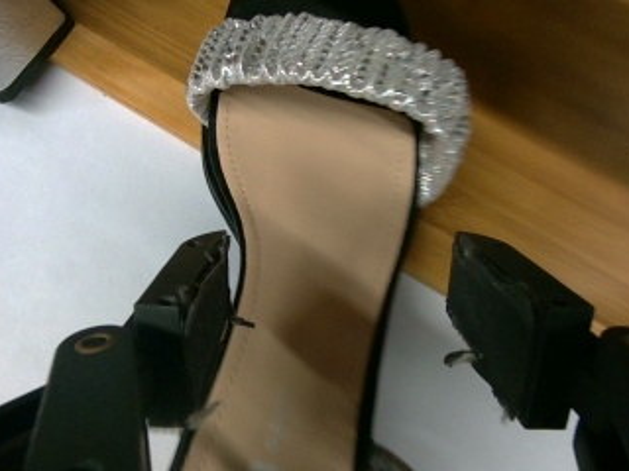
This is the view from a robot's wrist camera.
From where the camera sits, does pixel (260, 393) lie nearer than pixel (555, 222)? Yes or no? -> Yes.
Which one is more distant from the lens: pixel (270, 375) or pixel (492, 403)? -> The farther one is pixel (492, 403).
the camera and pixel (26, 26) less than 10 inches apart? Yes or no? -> Yes.
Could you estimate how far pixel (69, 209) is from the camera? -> Close to 7.0 inches.
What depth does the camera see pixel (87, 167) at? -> That's 7.2 inches.
